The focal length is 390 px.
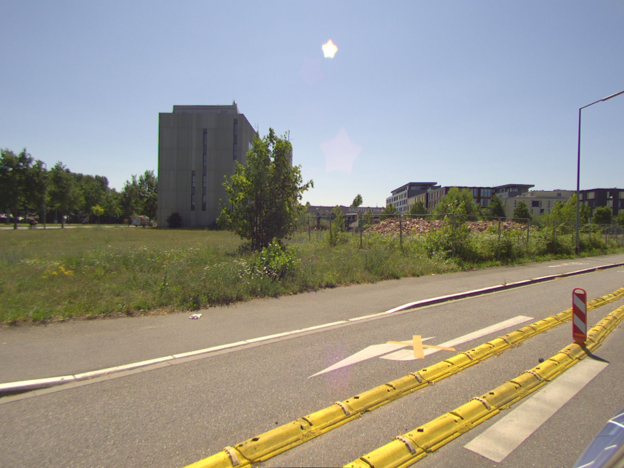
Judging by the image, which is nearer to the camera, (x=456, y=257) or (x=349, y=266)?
(x=349, y=266)

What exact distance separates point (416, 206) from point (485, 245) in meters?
64.1

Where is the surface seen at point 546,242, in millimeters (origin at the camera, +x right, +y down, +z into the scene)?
(12361, 427, 20481)

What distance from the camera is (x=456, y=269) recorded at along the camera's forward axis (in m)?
13.2

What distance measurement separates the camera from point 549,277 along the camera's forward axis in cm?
1251

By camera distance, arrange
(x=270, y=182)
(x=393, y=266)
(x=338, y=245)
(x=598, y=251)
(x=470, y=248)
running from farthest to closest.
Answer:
(x=598, y=251), (x=338, y=245), (x=270, y=182), (x=470, y=248), (x=393, y=266)

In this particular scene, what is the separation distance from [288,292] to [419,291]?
3017mm

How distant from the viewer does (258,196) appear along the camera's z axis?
1638 cm

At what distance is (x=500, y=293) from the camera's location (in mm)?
9217

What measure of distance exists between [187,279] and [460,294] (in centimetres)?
609

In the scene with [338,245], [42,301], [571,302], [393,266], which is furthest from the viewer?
[338,245]

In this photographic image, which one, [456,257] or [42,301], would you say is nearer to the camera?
[42,301]

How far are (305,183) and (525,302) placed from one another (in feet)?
34.3

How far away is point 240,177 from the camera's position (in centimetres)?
1542

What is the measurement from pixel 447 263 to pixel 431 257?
7.88 feet

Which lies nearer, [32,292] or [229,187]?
[32,292]

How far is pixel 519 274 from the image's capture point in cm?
1254

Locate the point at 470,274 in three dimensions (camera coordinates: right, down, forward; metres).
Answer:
(5.03, 1.23, 12.30)

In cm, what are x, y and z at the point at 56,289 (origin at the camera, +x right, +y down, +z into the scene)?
(-469, 97, 709)

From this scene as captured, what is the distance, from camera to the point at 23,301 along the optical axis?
574cm

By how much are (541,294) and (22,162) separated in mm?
60949

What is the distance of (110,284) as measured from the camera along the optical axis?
8.04 meters

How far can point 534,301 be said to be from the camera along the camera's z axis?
27.2 ft
